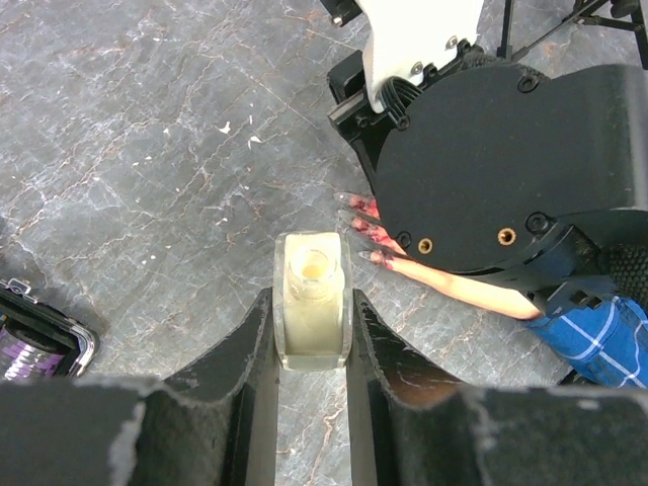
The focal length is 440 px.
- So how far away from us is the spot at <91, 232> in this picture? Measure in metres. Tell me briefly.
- Depth: 0.319 m.
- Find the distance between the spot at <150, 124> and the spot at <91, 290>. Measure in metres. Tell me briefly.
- Somewhere around 0.134 m.
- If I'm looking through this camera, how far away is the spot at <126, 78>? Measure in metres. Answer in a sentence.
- The depth is 0.343 m.
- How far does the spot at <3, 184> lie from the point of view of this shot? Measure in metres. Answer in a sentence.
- It's 0.309 m away.
